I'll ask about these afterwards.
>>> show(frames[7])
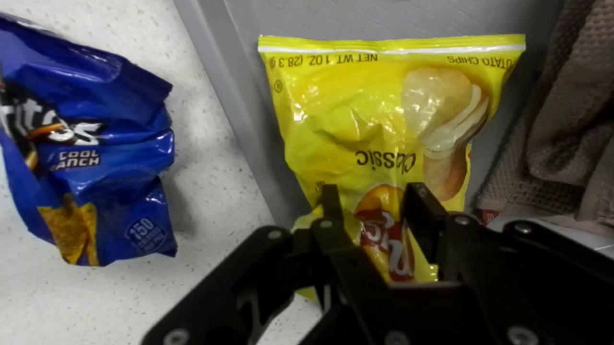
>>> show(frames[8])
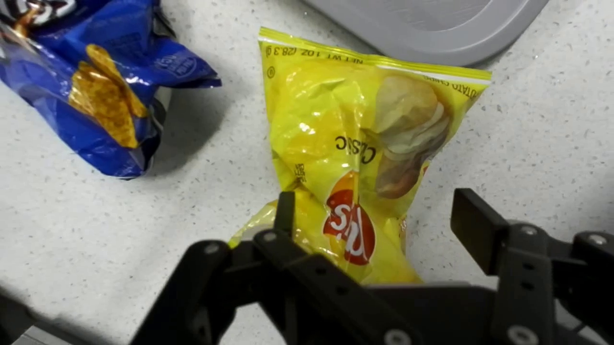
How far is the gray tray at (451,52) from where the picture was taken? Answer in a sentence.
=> The camera depth at the gray tray at (451,52) is 193 millimetres.
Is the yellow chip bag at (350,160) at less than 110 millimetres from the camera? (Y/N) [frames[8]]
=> N.
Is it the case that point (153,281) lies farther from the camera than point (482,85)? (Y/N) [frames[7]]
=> Y.
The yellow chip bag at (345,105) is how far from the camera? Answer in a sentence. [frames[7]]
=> In camera coordinates, the yellow chip bag at (345,105) has a depth of 157 millimetres.
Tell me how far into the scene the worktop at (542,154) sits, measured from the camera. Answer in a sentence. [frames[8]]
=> The worktop at (542,154) has a depth from the camera of 228 millimetres.
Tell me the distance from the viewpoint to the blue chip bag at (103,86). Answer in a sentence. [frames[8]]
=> Relative to the camera, the blue chip bag at (103,86) sits at a depth of 164 millimetres.
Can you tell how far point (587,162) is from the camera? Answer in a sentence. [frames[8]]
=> Along the camera's viewing axis, point (587,162) is 230 millimetres out.
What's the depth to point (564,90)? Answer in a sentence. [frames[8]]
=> Measured from the camera, point (564,90) is 215 millimetres away.
